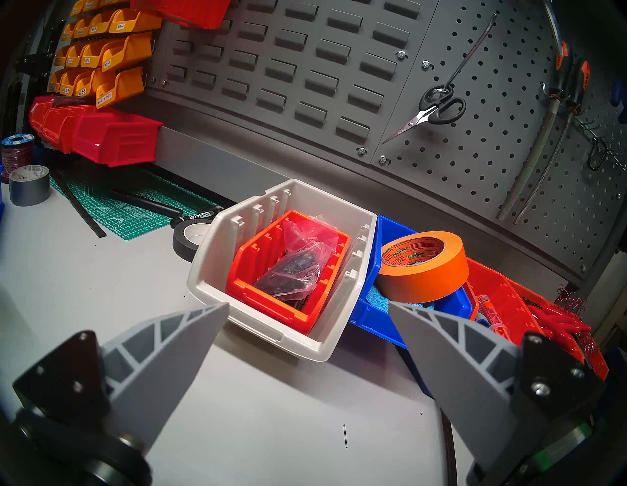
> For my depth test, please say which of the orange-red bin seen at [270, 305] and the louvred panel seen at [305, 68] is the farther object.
the louvred panel
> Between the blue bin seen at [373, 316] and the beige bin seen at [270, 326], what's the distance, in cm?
approx. 9.8 centimeters
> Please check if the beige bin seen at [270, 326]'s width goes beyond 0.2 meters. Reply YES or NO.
NO
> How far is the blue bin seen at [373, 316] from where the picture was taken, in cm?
approx. 22.7 centimeters
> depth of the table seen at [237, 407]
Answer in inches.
approx. 8.4 inches
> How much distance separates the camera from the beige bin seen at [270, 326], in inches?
approx. 8.2 inches
